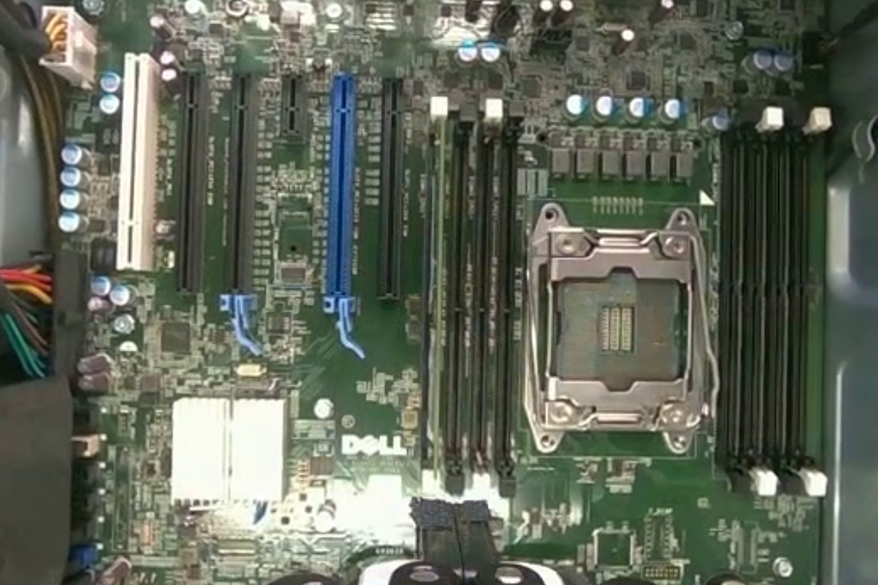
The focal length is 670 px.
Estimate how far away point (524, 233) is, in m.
0.281
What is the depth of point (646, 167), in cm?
28.2
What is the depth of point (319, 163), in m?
0.280
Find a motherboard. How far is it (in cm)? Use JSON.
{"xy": [441, 239], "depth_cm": 27.9}
